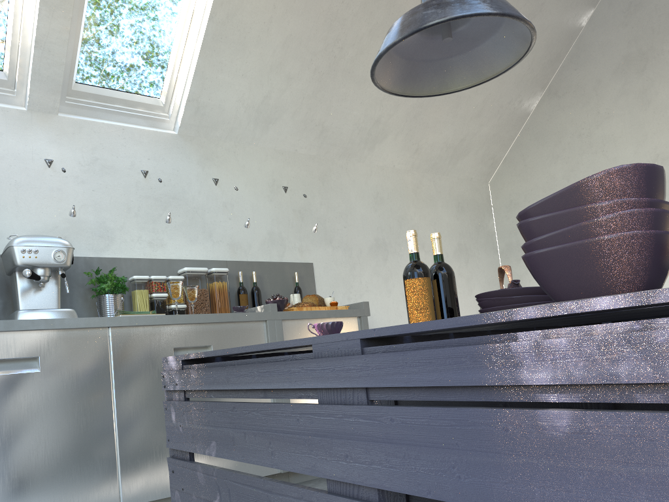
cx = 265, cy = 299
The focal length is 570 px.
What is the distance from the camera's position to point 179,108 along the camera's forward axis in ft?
12.8

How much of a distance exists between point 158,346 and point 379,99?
279cm

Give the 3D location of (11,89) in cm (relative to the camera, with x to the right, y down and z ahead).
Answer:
(-150, -126, 342)

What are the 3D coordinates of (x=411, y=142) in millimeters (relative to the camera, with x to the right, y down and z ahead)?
(1300, -1369, 4986)

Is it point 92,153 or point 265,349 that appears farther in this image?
point 92,153

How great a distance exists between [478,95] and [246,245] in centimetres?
259

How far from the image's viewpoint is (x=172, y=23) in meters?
3.63

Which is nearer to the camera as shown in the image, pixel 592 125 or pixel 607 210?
pixel 607 210

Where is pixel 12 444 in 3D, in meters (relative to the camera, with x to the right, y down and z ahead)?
(-1.16, 0.66, 2.61)

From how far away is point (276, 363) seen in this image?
1.11m

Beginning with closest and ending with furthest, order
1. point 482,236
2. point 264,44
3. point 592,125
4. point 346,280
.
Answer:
point 264,44, point 346,280, point 592,125, point 482,236

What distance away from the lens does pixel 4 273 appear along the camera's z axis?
10.5ft

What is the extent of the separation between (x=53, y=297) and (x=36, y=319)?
406mm

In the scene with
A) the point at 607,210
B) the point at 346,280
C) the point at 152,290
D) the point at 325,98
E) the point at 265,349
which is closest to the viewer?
the point at 607,210

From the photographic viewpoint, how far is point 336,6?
386cm

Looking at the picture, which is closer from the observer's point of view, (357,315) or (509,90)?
(357,315)

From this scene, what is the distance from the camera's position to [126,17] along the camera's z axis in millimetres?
3482

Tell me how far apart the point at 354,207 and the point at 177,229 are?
1.65m

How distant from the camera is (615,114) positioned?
190 inches

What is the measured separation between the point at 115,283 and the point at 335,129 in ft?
7.47

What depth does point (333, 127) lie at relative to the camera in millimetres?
4500

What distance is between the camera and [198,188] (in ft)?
13.0

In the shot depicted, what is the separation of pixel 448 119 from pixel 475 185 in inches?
38.3
